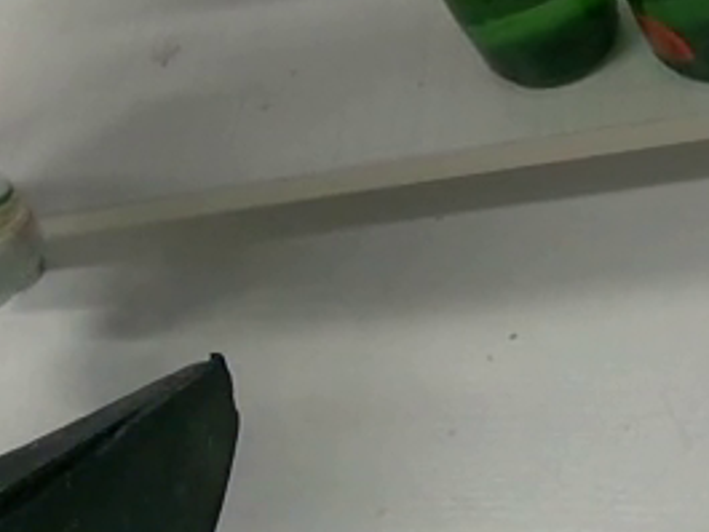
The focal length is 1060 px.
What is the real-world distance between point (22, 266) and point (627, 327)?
260 mm

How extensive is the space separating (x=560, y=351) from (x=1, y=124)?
0.304 metres

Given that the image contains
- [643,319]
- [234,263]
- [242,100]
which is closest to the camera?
[643,319]

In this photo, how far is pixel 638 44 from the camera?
0.409 m

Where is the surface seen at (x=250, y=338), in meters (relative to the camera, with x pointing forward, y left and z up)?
(0.502, 0.046, -0.033)

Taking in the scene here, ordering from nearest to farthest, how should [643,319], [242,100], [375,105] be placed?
[643,319]
[375,105]
[242,100]

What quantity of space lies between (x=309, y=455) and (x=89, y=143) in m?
0.183

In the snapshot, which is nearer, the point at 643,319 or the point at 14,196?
the point at 643,319

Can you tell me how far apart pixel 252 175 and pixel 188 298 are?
9.5cm

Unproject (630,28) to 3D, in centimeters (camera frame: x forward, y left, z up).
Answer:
(41.4, -11.1, 9.7)

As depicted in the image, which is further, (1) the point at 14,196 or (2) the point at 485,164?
(1) the point at 14,196

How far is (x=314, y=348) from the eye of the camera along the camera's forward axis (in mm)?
484

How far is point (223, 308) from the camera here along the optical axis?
520 millimetres

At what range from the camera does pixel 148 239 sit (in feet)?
1.860

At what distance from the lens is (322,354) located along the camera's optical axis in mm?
480

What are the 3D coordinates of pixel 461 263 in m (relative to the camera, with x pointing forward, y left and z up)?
(0.473, -0.048, 0.001)

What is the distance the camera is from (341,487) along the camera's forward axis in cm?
44.0

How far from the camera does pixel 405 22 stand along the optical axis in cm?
47.6

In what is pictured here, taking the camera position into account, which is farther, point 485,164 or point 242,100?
point 242,100

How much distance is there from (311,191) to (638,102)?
14.3cm

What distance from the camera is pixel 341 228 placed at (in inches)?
20.26

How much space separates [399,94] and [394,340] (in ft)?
0.350

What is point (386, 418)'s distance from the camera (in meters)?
0.448
